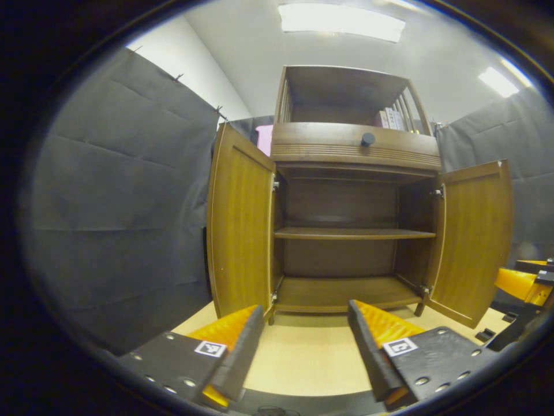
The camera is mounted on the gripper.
Which is the more faraway one, the spot at pixel (248, 239) or the brown wooden shoe cabinet at (355, 151)? brown wooden shoe cabinet at (355, 151)
Which is the more faraway one, the spot at pixel (203, 266) or the spot at pixel (228, 88)? spot at pixel (228, 88)
Which is the more faraway one, the spot at pixel (260, 97) or the spot at pixel (360, 89)? spot at pixel (260, 97)
Distance from camera to the spot at pixel (397, 290): does it exceed 100cm? Yes or no? no
Estimate the true distance between the spot at pixel (360, 89) and the brown wooden shoe cabinet at (355, 151). Use cm. Digits only. 57.6
Depth of the spot at pixel (412, 123) from the viewer (cm)? Digits only. 62.5
Say how far the spot at pixel (412, 123) is from the spot at pixel (248, 239). Use cm. Digits only. 92.5
